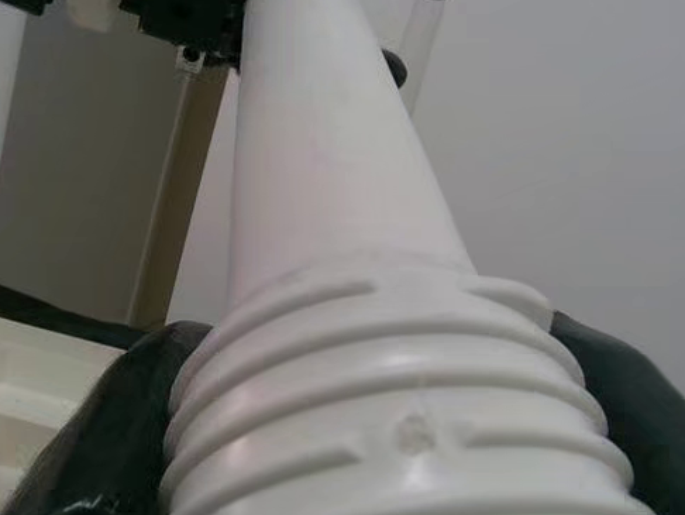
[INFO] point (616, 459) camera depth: 6 centimeters.
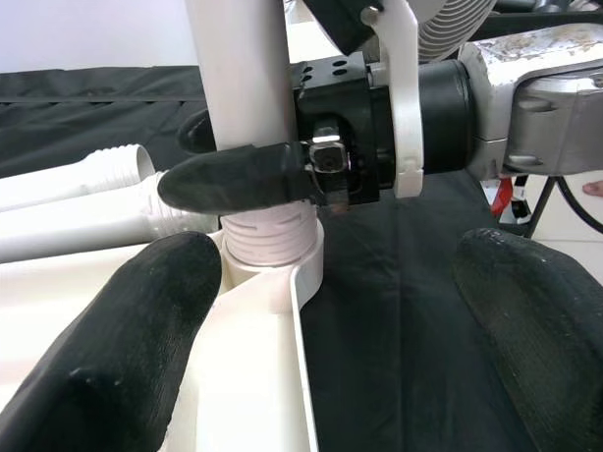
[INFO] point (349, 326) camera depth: 21 centimeters.
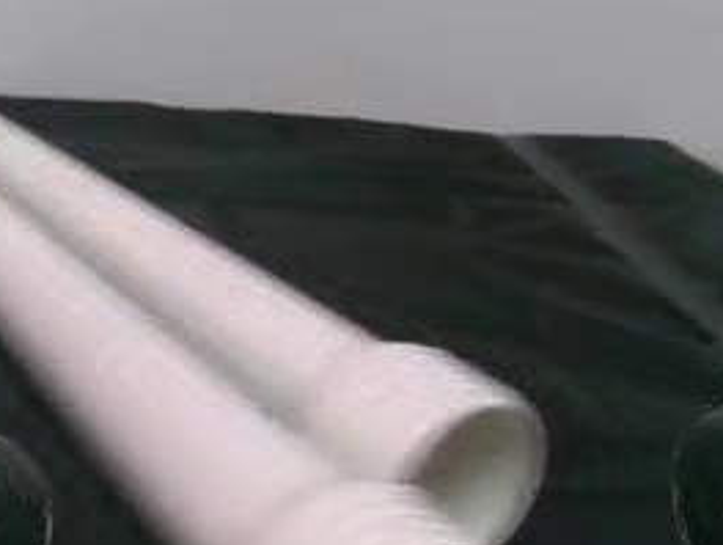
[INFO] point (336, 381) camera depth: 26 centimeters.
